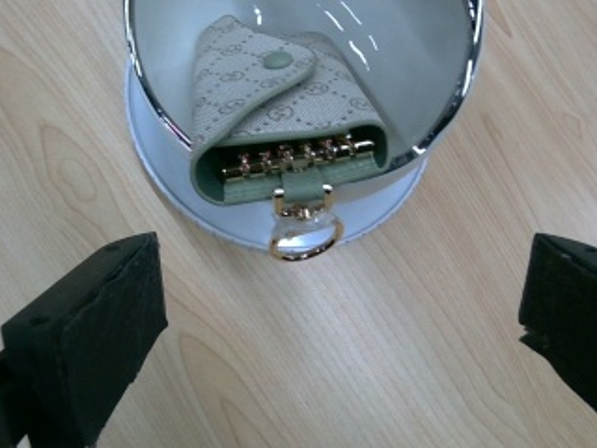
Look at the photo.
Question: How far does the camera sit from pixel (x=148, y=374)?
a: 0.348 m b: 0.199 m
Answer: b: 0.199 m

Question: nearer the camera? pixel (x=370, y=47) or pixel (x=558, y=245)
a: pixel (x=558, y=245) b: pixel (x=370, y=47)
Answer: a: pixel (x=558, y=245)

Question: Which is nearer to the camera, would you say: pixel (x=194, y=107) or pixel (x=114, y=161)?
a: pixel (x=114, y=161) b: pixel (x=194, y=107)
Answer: b: pixel (x=194, y=107)

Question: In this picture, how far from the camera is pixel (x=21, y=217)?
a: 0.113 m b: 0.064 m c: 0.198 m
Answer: c: 0.198 m

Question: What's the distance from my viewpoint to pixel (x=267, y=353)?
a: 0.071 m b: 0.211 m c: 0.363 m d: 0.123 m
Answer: b: 0.211 m

